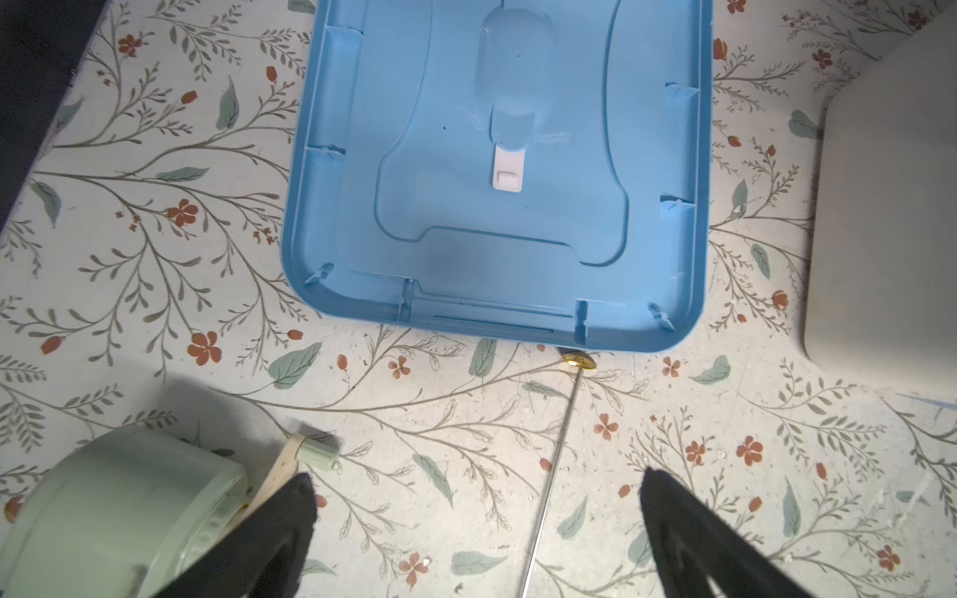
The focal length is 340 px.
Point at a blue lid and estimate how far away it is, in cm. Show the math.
Position in the image: (463, 102)
Endpoints: (293, 164), (708, 176)
Size in pixels = sqrt((708 - 293)^2 + (176 - 164)^2) = 415 px
Physical size ≈ 25.2 cm
Depth = focal length * physical size / size in pixels = 340 * 25.2 / 415 = 20.6 cm
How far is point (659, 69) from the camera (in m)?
0.226
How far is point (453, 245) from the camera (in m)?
0.202
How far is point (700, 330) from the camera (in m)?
0.214
